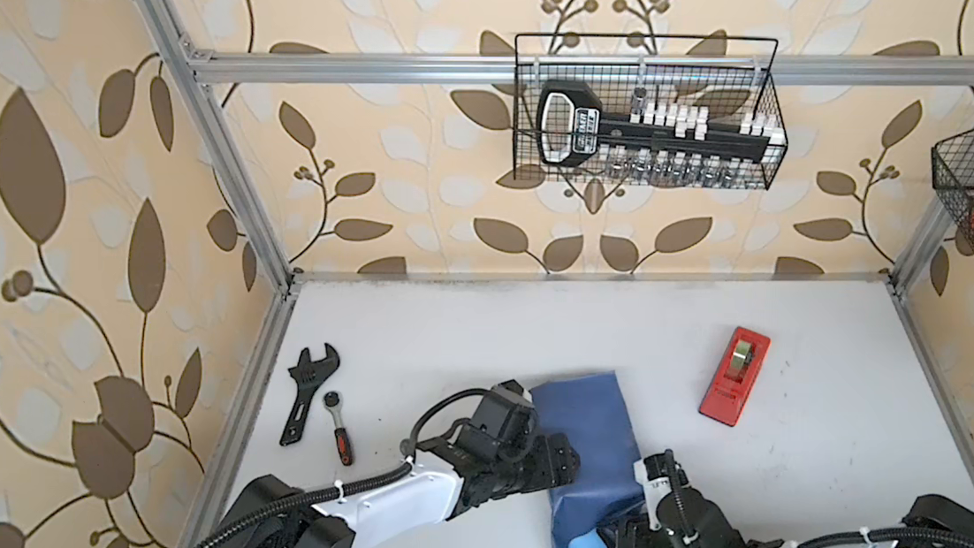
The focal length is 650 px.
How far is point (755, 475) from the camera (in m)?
0.969
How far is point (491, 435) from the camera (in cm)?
71.8
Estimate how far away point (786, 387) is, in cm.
107.2
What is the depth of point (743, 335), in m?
1.053
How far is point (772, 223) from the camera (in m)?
1.174
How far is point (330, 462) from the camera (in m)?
0.995
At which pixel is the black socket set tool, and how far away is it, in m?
(574, 125), 0.854 m
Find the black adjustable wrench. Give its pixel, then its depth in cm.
(310, 370), 108.3 cm
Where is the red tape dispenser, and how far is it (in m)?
(735, 372), 1.025 m
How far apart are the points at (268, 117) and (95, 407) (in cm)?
49.5
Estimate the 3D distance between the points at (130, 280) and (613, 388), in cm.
67.8
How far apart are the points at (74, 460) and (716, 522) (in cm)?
73.0
